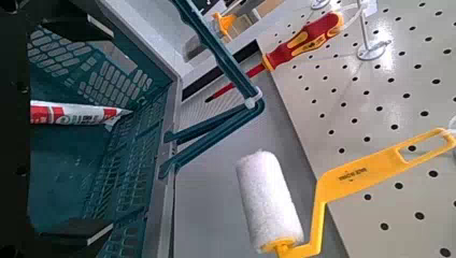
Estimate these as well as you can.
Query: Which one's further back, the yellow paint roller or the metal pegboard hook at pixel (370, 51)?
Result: the metal pegboard hook
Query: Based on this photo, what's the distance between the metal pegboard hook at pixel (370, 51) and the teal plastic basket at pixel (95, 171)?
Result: 412 mm
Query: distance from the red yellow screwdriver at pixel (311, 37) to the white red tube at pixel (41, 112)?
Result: 320 mm
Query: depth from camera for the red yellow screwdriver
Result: 270 mm
